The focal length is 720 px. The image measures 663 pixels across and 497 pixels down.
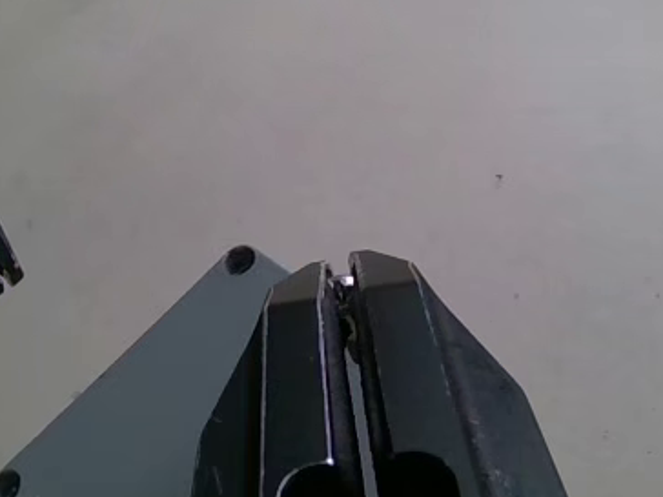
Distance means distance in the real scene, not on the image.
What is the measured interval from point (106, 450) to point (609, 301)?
132 millimetres

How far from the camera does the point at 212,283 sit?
14.4cm

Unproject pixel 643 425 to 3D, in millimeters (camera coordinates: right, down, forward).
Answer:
(72, 41, 166)

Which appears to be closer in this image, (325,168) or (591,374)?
(591,374)

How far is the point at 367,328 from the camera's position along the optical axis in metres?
0.079

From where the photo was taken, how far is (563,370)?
7.03 inches

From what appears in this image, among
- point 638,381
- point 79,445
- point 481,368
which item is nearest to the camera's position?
point 481,368

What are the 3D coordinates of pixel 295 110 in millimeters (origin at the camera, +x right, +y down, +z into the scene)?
(-13, -52, 265)

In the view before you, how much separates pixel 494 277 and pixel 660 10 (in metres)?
0.123

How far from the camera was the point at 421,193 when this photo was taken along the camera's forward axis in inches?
8.90

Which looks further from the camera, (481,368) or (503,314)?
(503,314)

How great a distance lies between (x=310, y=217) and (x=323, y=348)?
0.156 m

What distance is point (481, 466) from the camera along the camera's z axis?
62mm

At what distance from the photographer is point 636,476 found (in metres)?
0.159

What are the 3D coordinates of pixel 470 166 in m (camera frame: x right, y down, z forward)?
(0.044, -0.026, 0.228)

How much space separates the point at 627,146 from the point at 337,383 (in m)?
0.178

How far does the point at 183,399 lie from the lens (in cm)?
12.7

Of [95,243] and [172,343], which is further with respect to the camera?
[95,243]

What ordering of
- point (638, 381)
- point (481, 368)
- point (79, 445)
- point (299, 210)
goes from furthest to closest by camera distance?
point (299, 210) → point (638, 381) → point (79, 445) → point (481, 368)

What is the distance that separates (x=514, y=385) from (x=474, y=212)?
148mm

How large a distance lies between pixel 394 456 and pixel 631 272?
5.85 inches

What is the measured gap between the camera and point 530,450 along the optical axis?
6.5 cm

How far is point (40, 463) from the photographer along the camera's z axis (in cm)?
12.5
